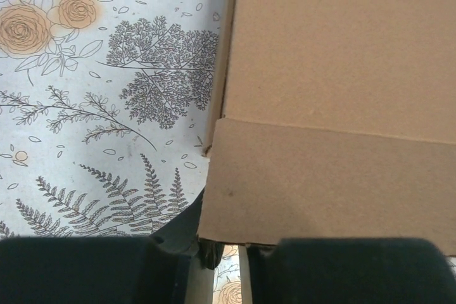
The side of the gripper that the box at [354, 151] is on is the right.
